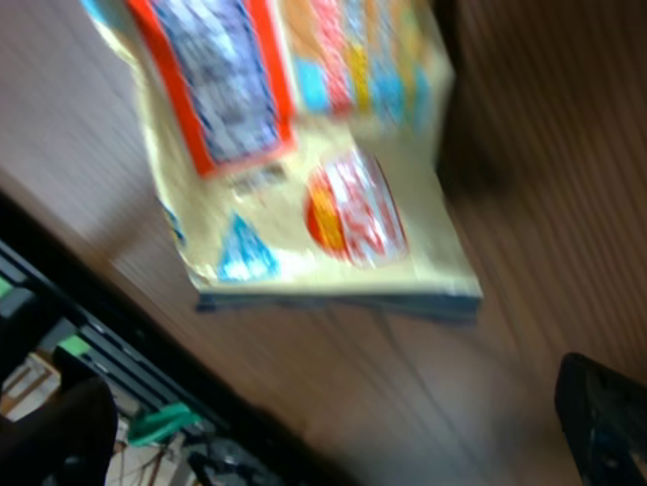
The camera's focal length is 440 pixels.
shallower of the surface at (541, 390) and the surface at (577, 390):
The surface at (577, 390)
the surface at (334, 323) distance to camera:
0.255 metres
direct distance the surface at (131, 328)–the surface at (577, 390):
0.276 metres
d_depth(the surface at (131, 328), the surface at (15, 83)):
0.090 metres
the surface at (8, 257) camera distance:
0.259 metres
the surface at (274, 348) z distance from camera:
0.283 metres
